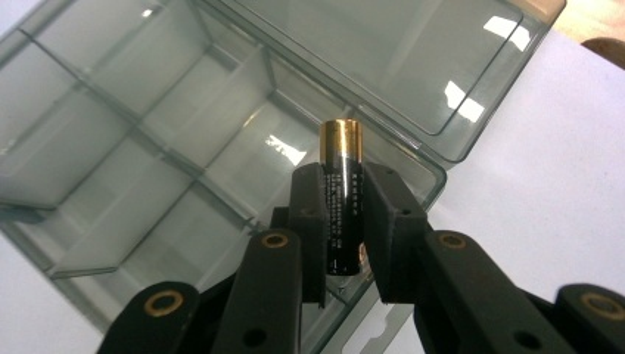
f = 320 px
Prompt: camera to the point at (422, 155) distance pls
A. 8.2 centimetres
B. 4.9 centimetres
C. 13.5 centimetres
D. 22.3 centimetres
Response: C

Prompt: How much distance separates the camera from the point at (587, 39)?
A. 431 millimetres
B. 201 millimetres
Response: B

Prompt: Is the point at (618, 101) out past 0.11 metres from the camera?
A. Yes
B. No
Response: A

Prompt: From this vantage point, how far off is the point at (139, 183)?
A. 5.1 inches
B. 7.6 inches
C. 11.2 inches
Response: A

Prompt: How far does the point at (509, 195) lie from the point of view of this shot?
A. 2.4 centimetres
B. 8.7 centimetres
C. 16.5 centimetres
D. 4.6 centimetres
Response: C

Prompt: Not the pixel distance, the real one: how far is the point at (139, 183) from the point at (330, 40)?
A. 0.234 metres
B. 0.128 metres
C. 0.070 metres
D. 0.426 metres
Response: B

